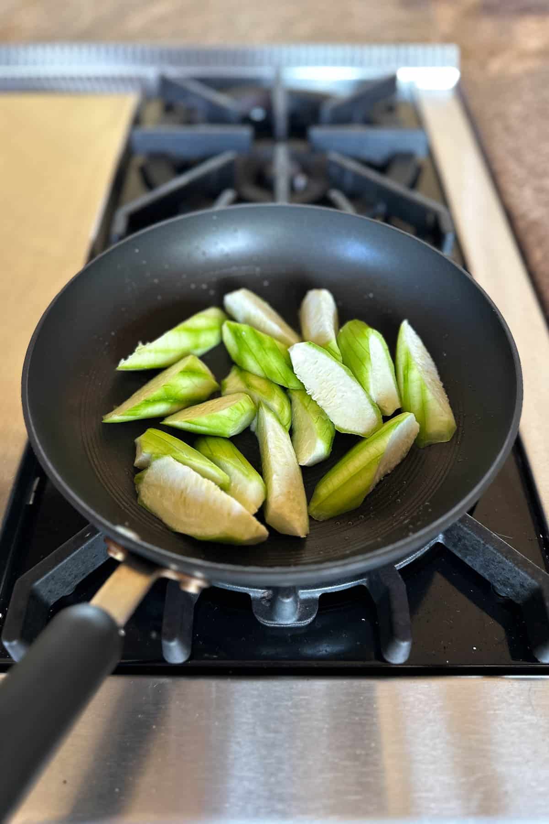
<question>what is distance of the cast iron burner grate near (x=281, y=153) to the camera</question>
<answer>around 81.7 centimeters</answer>
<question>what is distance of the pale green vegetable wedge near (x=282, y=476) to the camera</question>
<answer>around 57.0 centimeters</answer>
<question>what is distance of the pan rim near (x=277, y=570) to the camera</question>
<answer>around 47.5 centimeters</answer>
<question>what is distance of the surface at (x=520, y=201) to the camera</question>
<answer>around 82.2 centimeters</answer>
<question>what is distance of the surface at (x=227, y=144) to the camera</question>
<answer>around 83.5 centimeters</answer>
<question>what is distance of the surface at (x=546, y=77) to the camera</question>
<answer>around 98.9 centimeters</answer>
